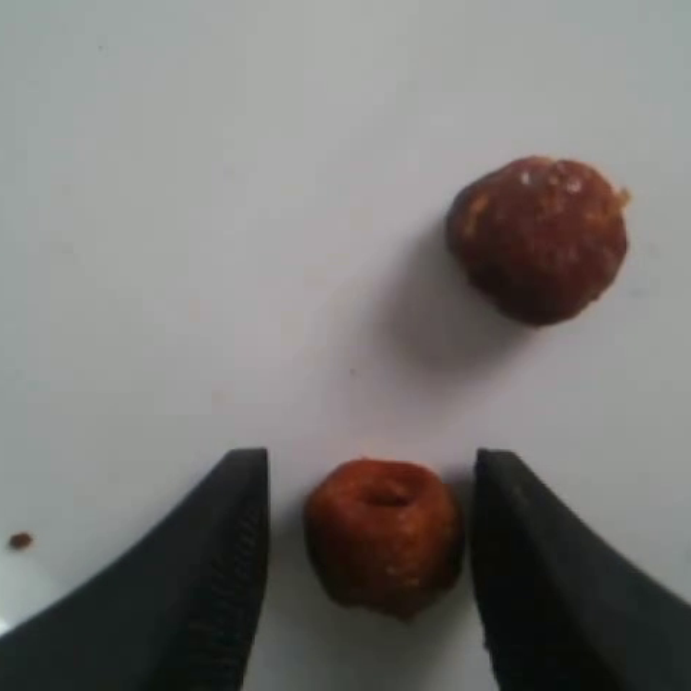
Question: Could a parallel gripper set to 10 mm close around the reddish-brown date?
Answer: No

Question: what is distance of the reddish-brown date to the camera
Answer in a sentence.
Answer: The range from the camera to the reddish-brown date is 108 mm.

Question: What's the distance to the white tray from the camera position? Answer in a sentence.
Answer: The image puts the white tray at a depth of 126 mm.

